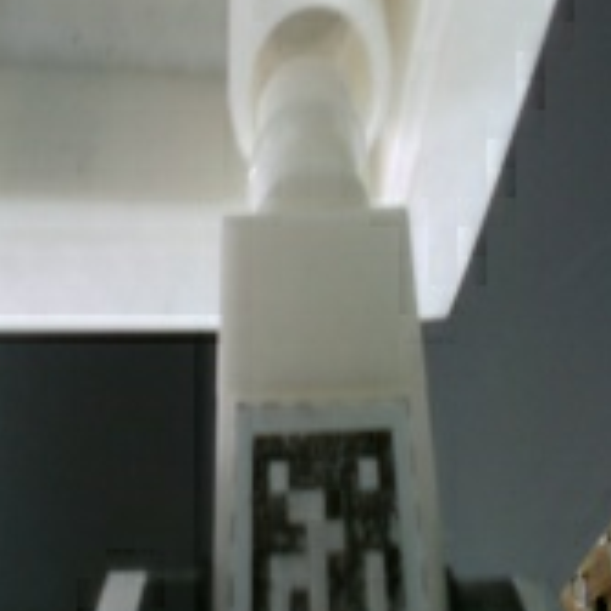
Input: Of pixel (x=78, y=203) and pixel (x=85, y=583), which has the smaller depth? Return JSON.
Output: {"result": "pixel (x=78, y=203)"}
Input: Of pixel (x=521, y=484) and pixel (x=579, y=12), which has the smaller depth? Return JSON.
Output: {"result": "pixel (x=579, y=12)"}
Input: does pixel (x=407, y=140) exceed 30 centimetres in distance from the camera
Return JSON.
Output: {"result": false}
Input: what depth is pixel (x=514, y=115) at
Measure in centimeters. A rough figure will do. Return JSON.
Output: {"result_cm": 13}
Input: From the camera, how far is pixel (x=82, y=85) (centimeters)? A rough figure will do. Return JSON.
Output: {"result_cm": 14}
